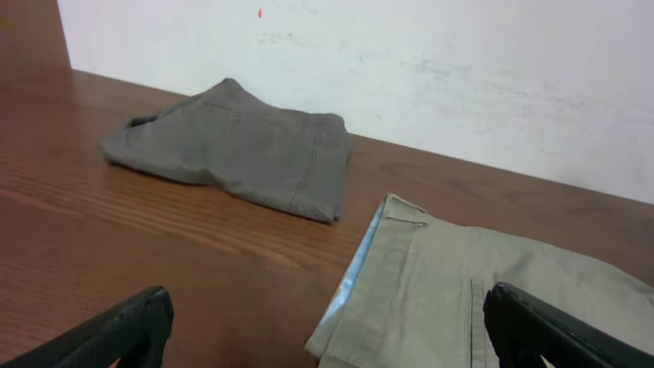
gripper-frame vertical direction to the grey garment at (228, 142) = down
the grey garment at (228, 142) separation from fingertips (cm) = 35.4
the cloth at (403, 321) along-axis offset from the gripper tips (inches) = 5.4
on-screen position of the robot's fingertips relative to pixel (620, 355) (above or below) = above
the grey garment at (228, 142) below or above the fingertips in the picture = above
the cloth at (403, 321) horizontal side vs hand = right
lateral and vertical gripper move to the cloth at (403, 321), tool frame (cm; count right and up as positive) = [6.5, -16.4]
